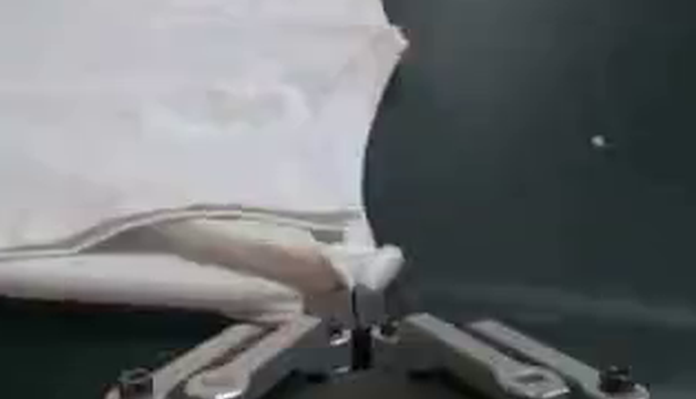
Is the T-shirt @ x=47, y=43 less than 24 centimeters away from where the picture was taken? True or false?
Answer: false
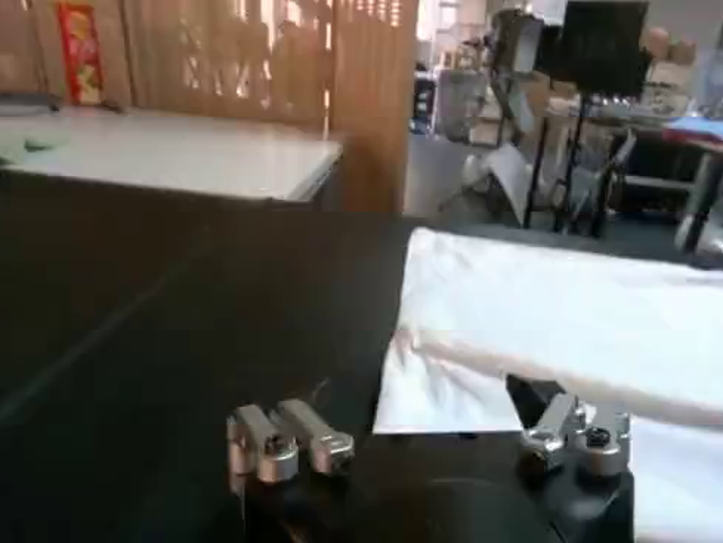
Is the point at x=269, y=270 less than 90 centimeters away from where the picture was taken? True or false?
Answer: true
